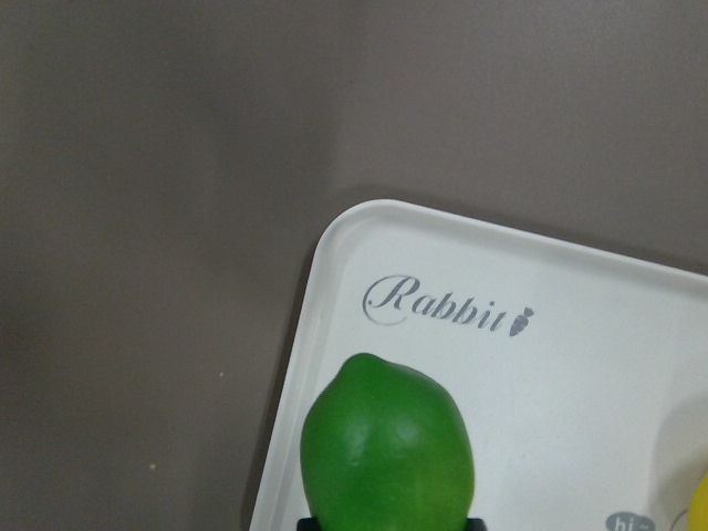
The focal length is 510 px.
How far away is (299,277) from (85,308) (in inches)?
4.40

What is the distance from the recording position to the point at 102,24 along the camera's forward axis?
0.822 ft

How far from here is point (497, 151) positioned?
0.262 m

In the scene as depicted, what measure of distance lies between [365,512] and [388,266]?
15.2 centimetres

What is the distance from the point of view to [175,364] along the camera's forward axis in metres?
0.271

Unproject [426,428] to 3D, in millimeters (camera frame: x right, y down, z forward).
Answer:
(19, 42, 135)

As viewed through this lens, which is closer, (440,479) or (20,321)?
(440,479)

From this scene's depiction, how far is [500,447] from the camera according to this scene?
27.8 centimetres

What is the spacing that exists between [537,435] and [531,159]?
0.147m

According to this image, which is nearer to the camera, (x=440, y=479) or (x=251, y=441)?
(x=440, y=479)

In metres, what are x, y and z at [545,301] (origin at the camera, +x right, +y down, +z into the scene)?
(0.100, 0.017, 0.270)

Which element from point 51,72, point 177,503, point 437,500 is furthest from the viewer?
point 177,503

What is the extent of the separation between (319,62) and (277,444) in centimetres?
19.8

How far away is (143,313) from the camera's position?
268 mm

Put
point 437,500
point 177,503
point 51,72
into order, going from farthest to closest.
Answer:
point 177,503, point 51,72, point 437,500

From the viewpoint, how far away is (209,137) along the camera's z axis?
0.258m

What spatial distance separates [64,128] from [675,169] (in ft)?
1.019

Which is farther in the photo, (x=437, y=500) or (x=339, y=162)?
(x=339, y=162)

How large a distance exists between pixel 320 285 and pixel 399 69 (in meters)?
0.115

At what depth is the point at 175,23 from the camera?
0.251 meters

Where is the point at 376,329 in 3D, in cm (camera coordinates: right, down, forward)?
(1.2, 3.2, 27.0)

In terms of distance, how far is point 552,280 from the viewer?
0.269 metres

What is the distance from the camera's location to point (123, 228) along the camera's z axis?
0.861ft
